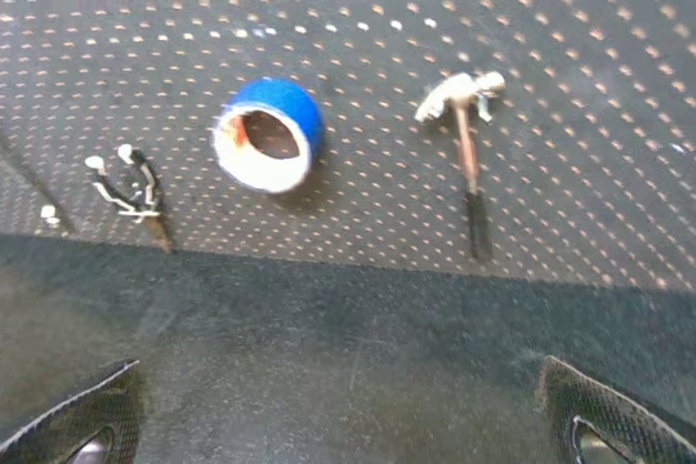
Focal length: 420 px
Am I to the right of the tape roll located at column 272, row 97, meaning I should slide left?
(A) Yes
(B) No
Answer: (A) Yes
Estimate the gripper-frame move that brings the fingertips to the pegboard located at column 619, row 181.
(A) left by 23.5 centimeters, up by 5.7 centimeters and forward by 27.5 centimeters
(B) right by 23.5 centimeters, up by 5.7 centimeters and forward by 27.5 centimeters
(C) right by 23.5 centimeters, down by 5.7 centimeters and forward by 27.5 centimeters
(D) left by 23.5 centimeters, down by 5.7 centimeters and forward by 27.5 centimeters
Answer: (C) right by 23.5 centimeters, down by 5.7 centimeters and forward by 27.5 centimeters
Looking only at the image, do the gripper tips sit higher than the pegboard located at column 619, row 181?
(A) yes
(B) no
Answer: (B) no
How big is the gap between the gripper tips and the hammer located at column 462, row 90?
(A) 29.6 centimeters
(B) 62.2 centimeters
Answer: (A) 29.6 centimeters
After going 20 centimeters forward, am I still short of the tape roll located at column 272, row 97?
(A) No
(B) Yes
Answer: (B) Yes
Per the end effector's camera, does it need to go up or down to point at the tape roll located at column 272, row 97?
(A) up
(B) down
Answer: (A) up
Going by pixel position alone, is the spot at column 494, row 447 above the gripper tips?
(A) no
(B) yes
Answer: (A) no
